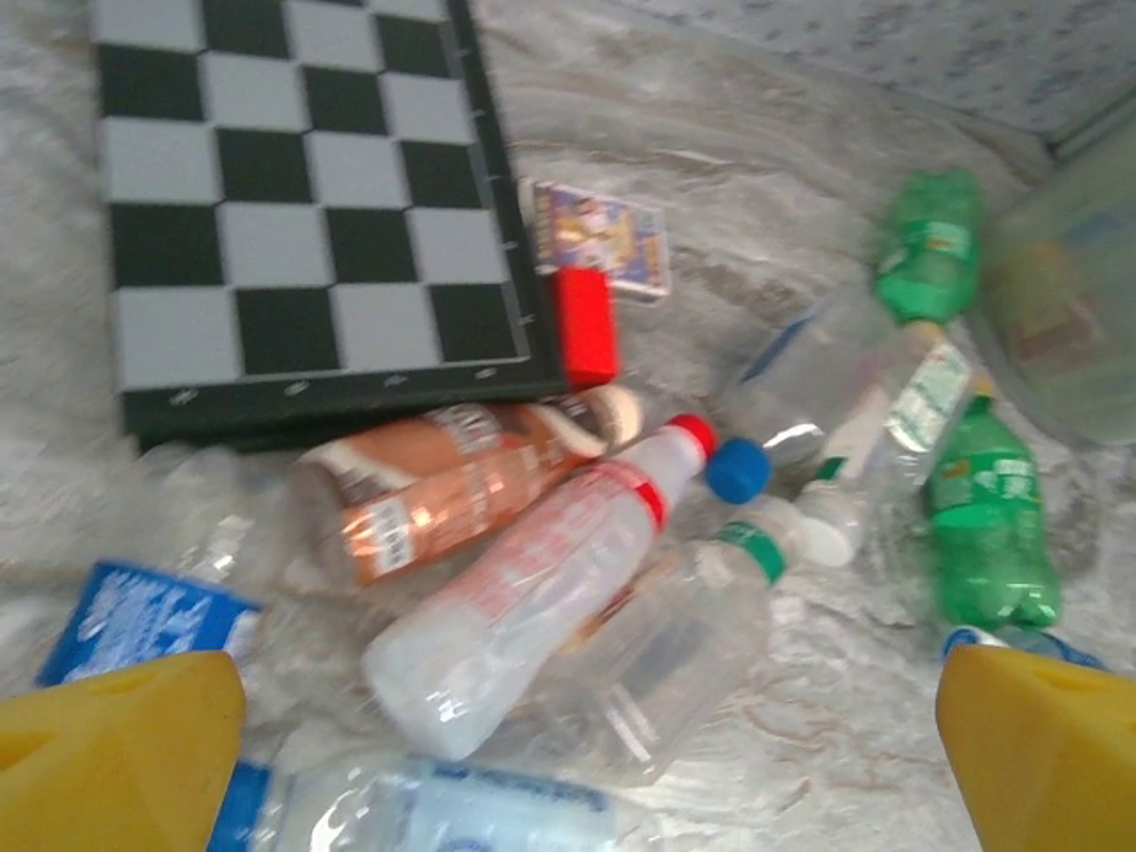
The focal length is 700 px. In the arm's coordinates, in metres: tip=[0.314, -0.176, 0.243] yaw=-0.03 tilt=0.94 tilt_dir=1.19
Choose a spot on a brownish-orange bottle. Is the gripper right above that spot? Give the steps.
Brownish-orange bottle: pixel (446, 506)
Where the gripper would land: (355, 717)
Offset right in the image ≈ 0.018 m
Offset up in the image ≈ 0.075 m
Image right, in the arm's axes = (cos(yaw), sin(yaw)) = (cos(-0.03), sin(-0.03)) = (1.000, -0.030)
Image up, in the arm's axes = (-sin(yaw), cos(yaw)) = (0.030, 1.000)
Move = offset right × image right + offset up × image up = 0.018 × (1.000, -0.030) + 0.075 × (0.030, 1.000) = (0.020, 0.074) m
Target = tip + move = (0.314, -0.176) + (0.020, 0.074) = (0.334, -0.102) m
Length of the move = √(0.020² + 0.074²) = 0.077 m
Lined up (within 0.02 m)? 0.077 ≥ 0.02, so no
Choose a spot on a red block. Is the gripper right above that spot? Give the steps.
Red block: pixel (588, 325)
Where the gripper would land: (355, 717)
Offset right in the image ≈ 0.088 m
Offset up in the image ≈ 0.186 m
Image right, in the arm's axes = (cos(yaw), sin(yaw)) = (cos(-0.03), sin(-0.03)) = (1.000, -0.030)
Image up, in the arm's axes = (-sin(yaw), cos(yaw)) = (0.030, 1.000)
Move = offset right × image right + offset up × image up = 0.088 × (1.000, -0.030) + 0.186 × (0.030, 1.000) = (0.094, 0.183) m
Target = tip + move = (0.314, -0.176) + (0.094, 0.183) = (0.408, 0.007) m
Length of the move = √(0.094² + 0.183²) = 0.206 m
Lined up (within 0.02 m)? 0.206 ≥ 0.02, so no
